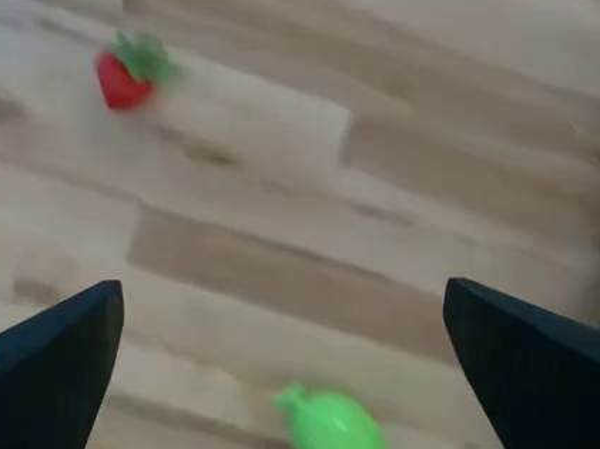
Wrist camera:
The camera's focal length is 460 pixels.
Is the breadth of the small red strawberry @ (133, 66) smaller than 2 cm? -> No.
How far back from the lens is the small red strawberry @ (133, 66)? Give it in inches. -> 10.1 in.
